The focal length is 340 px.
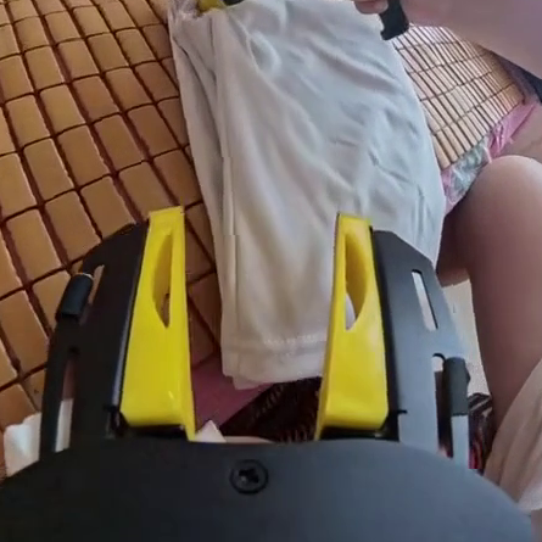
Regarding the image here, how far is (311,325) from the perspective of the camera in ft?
0.56

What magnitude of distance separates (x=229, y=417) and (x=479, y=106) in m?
0.47

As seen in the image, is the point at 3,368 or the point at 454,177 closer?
the point at 3,368

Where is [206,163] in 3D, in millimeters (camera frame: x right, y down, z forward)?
(-37, -60, 187)

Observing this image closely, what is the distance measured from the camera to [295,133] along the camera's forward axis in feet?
0.65

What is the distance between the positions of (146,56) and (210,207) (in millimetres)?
122

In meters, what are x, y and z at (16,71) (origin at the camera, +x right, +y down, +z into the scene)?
(-0.158, -0.115, 0.151)

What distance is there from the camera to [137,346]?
0.07 meters

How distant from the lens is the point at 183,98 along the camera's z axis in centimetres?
18.9

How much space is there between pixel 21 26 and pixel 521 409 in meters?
0.47

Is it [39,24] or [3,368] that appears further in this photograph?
[39,24]

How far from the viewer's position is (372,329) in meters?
0.08

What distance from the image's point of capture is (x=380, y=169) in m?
0.22

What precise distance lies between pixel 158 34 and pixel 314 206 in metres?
0.17

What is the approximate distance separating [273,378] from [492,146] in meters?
0.45

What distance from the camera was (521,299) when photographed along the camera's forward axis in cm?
27.1

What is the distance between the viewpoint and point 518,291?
0.909 feet

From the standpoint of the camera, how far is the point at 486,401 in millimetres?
266

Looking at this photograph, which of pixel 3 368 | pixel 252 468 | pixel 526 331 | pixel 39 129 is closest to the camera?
pixel 252 468

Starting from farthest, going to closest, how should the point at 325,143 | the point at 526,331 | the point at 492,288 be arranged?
the point at 492,288, the point at 526,331, the point at 325,143

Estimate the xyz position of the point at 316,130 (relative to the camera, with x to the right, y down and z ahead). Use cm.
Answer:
(2.9, -8.8, 20.6)

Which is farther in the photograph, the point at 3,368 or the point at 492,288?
the point at 492,288

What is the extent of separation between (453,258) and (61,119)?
0.43 metres
